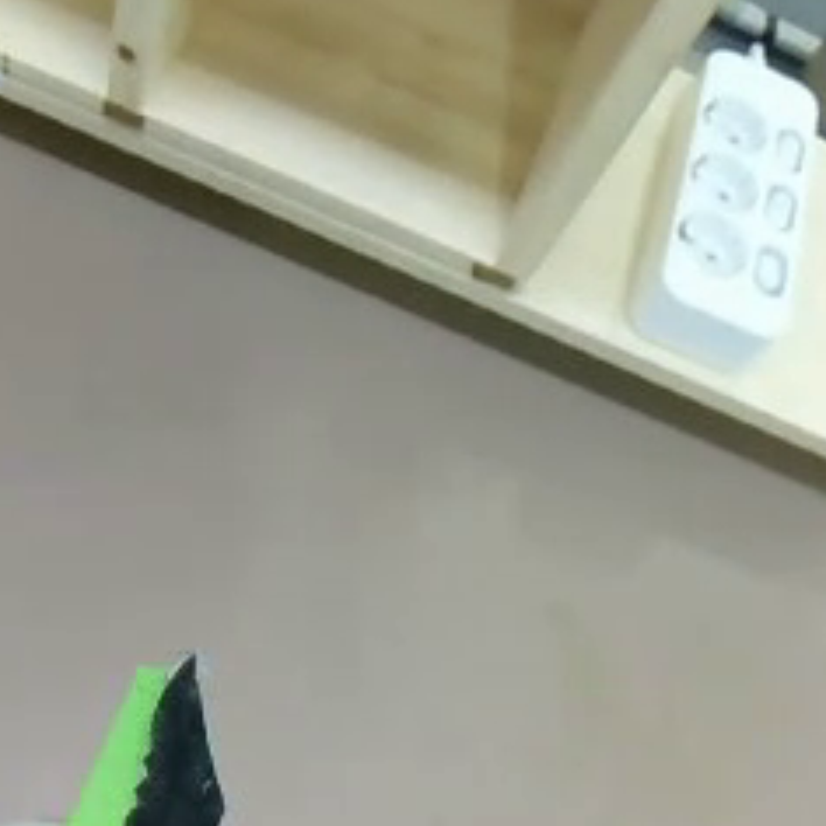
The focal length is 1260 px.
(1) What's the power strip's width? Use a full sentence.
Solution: A gripper closing on the power strip needs an opening of about 76 millimetres.
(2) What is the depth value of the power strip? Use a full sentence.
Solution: The scene depth at the power strip is 627 millimetres.
